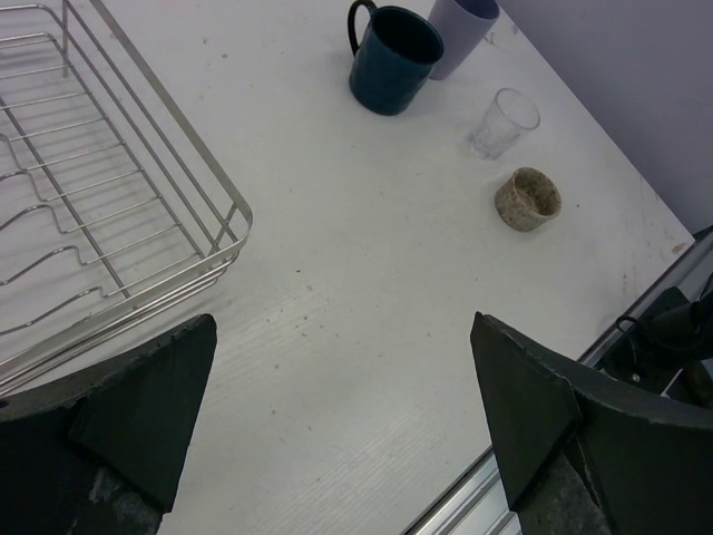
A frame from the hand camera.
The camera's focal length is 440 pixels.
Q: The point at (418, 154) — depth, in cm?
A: 52.3
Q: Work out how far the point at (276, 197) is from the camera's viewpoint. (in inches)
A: 16.7
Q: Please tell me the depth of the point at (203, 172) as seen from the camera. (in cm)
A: 40.8
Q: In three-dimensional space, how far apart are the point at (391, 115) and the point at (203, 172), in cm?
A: 24.5
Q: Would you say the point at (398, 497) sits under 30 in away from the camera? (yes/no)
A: yes
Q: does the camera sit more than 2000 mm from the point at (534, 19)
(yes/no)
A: no
